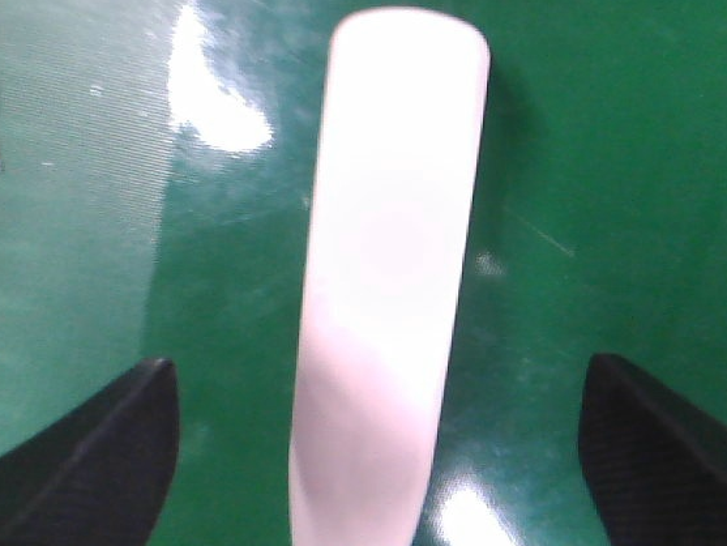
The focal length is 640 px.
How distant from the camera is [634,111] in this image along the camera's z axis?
201 millimetres

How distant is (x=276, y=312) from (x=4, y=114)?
0.109 metres

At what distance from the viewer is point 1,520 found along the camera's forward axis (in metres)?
0.071

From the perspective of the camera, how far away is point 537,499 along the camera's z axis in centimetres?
23.4

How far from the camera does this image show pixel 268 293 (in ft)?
0.726

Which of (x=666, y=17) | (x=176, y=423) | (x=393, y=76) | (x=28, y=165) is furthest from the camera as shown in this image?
(x=28, y=165)

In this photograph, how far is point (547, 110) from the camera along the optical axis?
0.665ft

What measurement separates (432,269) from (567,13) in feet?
0.330

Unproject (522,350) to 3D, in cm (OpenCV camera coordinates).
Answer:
(5.5, 2.7, 22.2)

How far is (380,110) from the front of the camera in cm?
15.1

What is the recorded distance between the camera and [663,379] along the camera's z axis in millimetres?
221

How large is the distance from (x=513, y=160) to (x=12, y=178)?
16.5 cm

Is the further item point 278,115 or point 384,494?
point 278,115

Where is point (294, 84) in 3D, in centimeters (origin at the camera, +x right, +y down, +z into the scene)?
(-2.2, -6.0, 20.4)

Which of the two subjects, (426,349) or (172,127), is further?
(172,127)

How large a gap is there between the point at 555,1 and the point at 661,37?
3.4 centimetres

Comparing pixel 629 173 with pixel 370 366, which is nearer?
pixel 370 366

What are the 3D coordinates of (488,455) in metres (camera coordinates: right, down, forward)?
(0.044, 0.064, 0.231)

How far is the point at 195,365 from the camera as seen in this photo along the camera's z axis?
0.228 metres

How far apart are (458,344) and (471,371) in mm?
11

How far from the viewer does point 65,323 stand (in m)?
0.227

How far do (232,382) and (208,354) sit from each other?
13mm

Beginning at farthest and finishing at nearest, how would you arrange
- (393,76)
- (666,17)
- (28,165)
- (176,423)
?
(28,165), (666,17), (393,76), (176,423)
